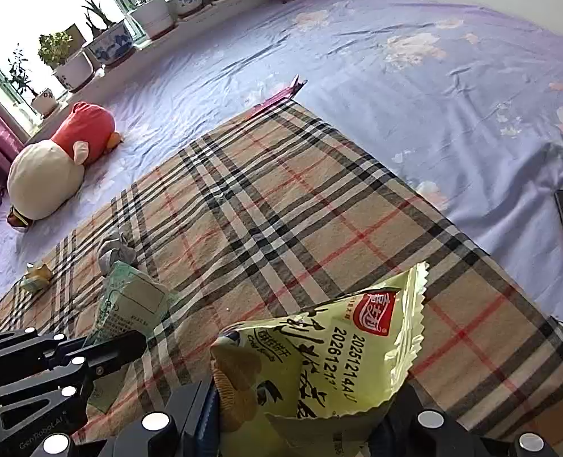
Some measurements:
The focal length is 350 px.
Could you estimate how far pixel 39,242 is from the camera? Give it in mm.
The camera is 973 millimeters from pixel 39,242.

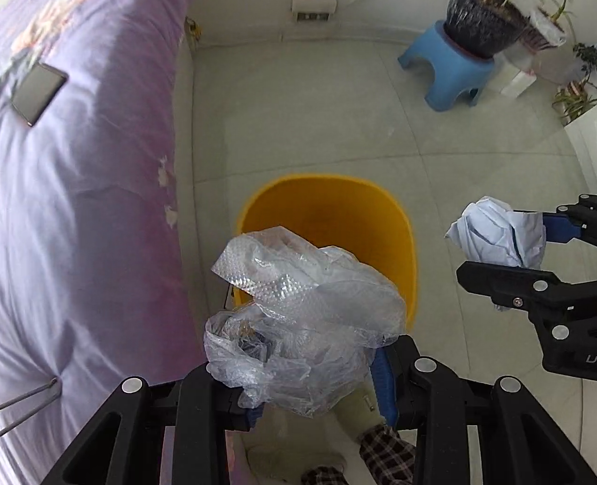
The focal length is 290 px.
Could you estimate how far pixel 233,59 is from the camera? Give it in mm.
The camera is 802 millimeters from pixel 233,59.

